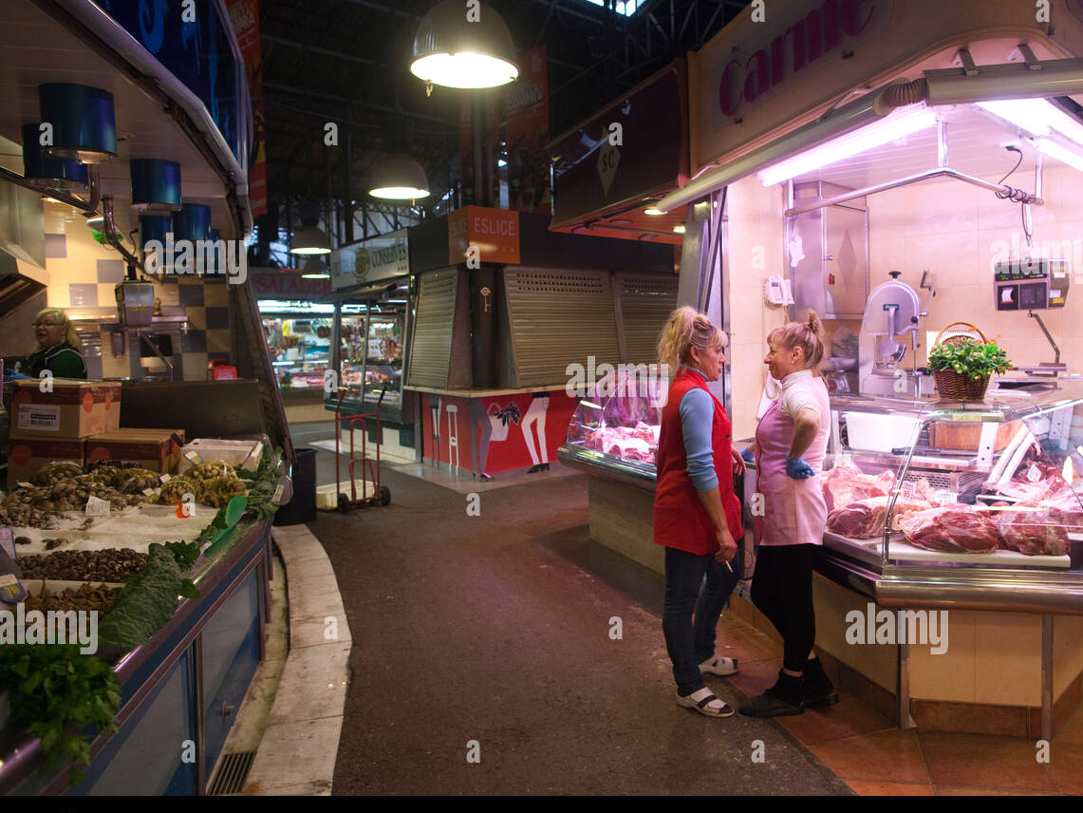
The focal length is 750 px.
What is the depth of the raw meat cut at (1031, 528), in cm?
351.7
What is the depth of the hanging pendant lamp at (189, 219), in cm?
592.6
